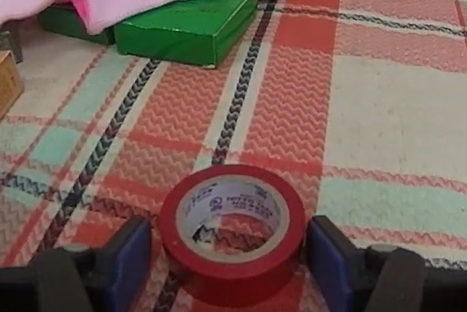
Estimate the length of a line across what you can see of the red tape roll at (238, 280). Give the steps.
True size ≈ 4.3 cm
Edges: (232, 165), (232, 306)
Apparent size = 306 - 165 = 141 px
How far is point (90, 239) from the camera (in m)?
0.169
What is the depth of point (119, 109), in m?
0.226
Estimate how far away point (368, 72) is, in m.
0.239
